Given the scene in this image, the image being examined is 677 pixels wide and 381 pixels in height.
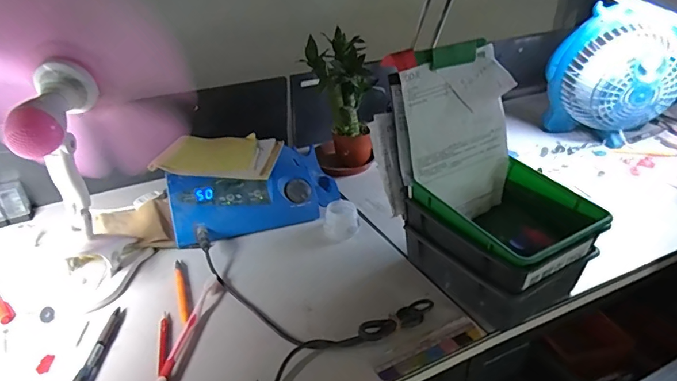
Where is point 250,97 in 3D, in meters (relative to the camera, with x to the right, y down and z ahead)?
(-0.166, -0.175, 0.835)

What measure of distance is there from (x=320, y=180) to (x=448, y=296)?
291 mm

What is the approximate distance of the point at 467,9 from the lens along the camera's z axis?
1964mm

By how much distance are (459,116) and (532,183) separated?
0.133m

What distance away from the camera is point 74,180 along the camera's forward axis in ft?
1.712

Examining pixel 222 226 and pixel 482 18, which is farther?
pixel 482 18

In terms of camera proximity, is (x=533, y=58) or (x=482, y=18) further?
(x=482, y=18)

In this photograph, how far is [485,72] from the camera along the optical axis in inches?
22.07

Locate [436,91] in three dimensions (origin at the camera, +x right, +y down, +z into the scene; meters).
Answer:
(0.114, -0.116, 0.531)

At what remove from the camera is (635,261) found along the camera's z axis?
24.31 inches

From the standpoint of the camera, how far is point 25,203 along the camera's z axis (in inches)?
28.87

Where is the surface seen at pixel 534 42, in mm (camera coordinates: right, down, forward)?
(475, -360, 1115)

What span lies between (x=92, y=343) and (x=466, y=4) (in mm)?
1933

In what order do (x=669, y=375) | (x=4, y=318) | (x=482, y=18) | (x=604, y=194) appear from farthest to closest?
(x=482, y=18) > (x=604, y=194) > (x=669, y=375) > (x=4, y=318)

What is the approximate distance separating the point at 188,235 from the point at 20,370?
24.7 centimetres

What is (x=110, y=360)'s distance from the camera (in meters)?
0.468

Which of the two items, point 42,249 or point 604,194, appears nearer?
point 42,249

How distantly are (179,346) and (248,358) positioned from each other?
8.1 cm

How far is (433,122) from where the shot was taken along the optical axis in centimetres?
53.7

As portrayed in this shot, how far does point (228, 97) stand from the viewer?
811 millimetres

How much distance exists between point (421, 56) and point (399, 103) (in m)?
0.058

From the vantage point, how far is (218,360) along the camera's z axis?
1.520ft

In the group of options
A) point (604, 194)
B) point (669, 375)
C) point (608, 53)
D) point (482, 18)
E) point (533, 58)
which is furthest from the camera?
point (482, 18)
